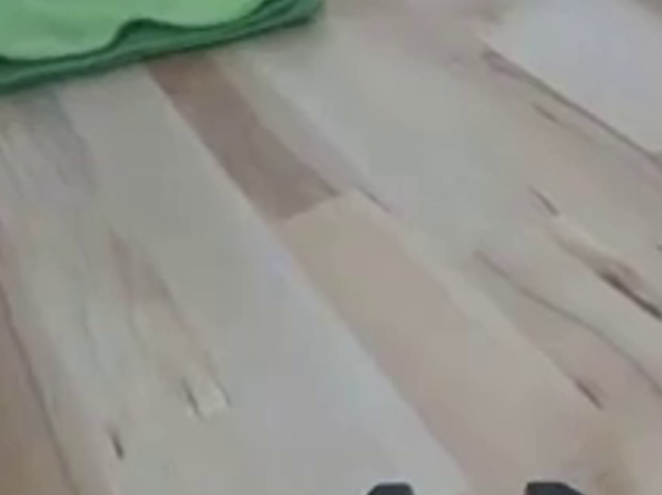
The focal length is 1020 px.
point <296, 333> range from camera:
33.6 centimetres
point <418, 458> depth from viewpoint:
28.3 centimetres
point <396, 415> vs point <98, 267> nearer camera:
Point <396, 415>
Distance (point <396, 415>, point <89, 364>):
11.2 centimetres
